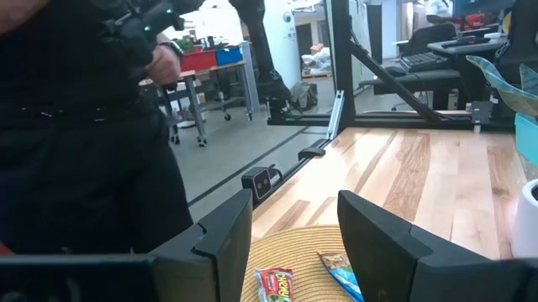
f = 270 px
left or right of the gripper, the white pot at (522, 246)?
right

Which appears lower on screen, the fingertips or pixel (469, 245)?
pixel (469, 245)

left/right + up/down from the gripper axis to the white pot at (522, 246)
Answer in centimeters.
right: 24.3, then down: 12.7

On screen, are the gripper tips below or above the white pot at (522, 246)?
above

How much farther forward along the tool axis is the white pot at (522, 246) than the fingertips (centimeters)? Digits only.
12.7

